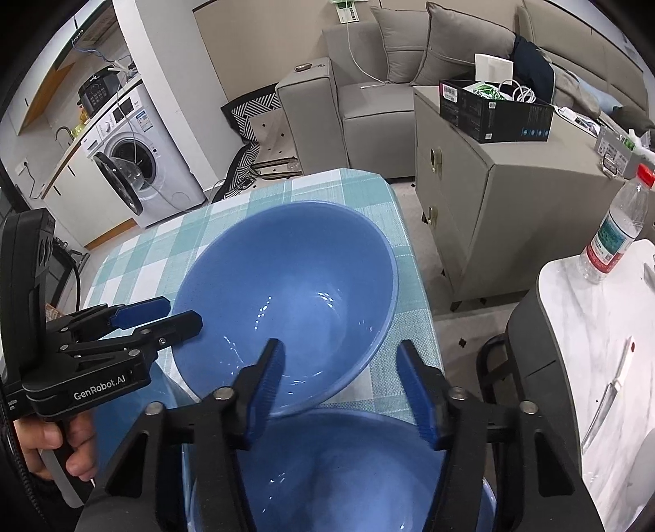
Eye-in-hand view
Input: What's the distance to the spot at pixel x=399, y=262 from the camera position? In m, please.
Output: 0.253 m
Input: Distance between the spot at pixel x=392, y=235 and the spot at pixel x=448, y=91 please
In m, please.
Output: 0.274 m
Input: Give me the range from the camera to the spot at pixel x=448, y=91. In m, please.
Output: 0.281 m
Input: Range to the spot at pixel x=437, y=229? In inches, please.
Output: 24.1 in
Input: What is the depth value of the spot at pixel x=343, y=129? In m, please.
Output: 0.775 m
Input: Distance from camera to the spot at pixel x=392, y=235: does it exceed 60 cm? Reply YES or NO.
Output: NO
